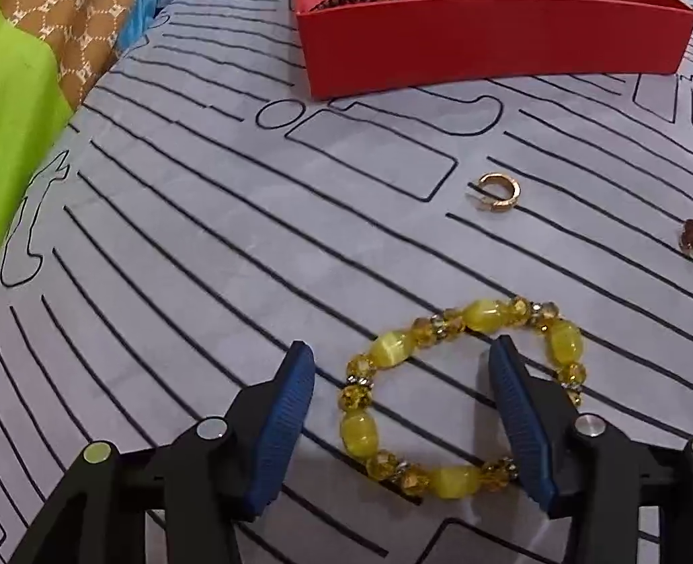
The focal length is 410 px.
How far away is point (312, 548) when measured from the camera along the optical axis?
101 mm

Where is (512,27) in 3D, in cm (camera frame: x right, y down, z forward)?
(7.8, -12.2, 16.1)

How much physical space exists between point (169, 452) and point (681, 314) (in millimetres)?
166

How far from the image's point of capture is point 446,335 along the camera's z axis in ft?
0.421

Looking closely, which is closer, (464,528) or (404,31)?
(464,528)

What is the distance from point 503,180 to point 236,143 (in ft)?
0.401

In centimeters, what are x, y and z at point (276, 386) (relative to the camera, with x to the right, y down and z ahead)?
(-1.7, 2.6, 9.8)

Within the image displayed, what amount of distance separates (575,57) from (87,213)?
27.0cm

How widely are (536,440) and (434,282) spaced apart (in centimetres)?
7.3

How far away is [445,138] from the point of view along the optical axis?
171mm

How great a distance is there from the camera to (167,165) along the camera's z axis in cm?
18.3

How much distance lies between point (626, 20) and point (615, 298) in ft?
0.522

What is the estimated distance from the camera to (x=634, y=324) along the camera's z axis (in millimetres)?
119

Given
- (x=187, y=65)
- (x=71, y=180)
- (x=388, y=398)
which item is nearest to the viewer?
(x=388, y=398)

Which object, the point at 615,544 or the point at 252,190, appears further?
the point at 252,190

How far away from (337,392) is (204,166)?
0.393ft

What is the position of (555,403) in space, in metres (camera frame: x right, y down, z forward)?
(0.046, 0.029, 0.082)

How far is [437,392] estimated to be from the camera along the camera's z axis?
12.0 cm

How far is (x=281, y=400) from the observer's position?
95 mm

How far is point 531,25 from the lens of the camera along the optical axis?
0.159 m

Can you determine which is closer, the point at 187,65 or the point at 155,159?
the point at 155,159

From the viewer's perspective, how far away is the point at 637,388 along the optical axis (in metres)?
0.108

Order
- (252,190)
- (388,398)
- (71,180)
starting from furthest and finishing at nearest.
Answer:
1. (71,180)
2. (252,190)
3. (388,398)
